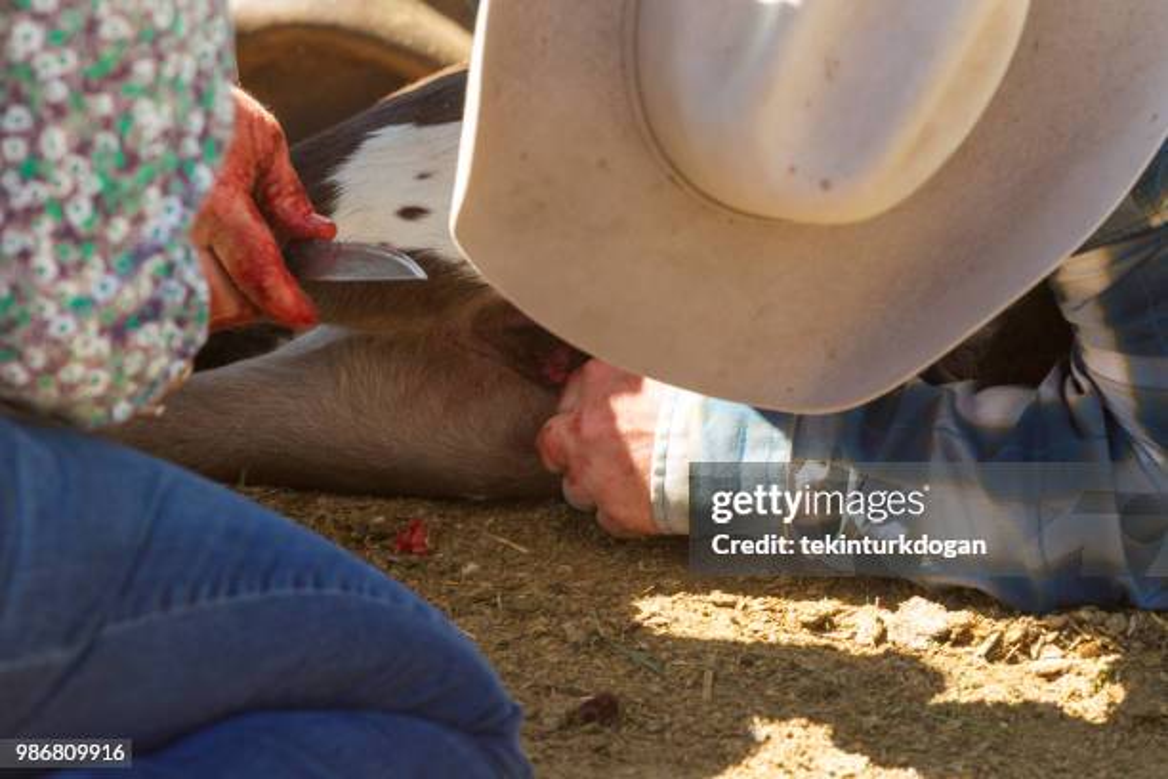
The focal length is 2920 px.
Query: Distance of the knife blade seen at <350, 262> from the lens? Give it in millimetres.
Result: 1773 millimetres.
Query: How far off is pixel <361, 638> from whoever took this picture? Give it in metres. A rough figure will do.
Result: 1.45 metres.
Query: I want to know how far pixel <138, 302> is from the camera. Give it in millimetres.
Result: 1392 millimetres.
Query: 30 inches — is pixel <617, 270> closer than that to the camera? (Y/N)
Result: N.
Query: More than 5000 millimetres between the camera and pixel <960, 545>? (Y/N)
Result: N.
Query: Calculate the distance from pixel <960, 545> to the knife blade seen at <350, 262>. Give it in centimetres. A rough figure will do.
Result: 50 centimetres.
